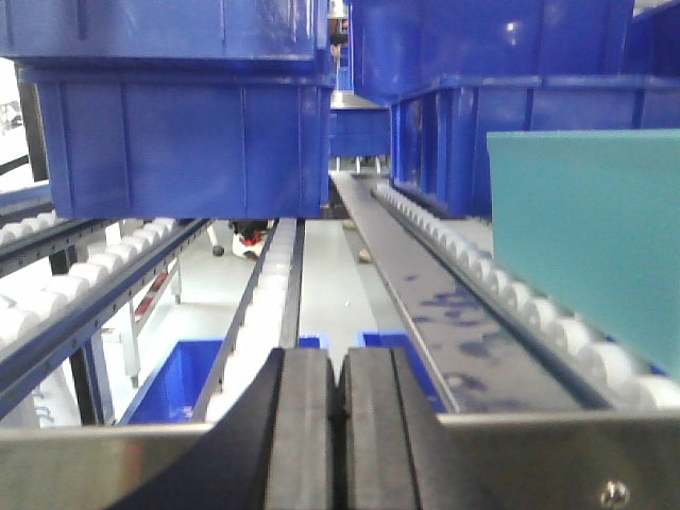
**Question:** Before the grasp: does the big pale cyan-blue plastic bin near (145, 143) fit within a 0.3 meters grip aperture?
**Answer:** Yes.

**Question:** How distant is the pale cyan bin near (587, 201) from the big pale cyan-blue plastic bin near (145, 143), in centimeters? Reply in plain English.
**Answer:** A straight line from the big pale cyan-blue plastic bin near (145, 143) to the pale cyan bin near (587, 201) would be 48.2 centimeters long.

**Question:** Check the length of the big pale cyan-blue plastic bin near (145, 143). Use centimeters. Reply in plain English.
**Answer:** The estimated length of the big pale cyan-blue plastic bin near (145, 143) is 31.9 centimeters.

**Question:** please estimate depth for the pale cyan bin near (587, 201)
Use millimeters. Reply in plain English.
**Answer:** The range from the camera to the pale cyan bin near (587, 201) is 310 millimeters.

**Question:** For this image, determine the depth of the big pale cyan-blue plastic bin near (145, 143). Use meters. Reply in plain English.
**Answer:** Relative to the camera, the big pale cyan-blue plastic bin near (145, 143) sits at a depth of 0.613 meters.

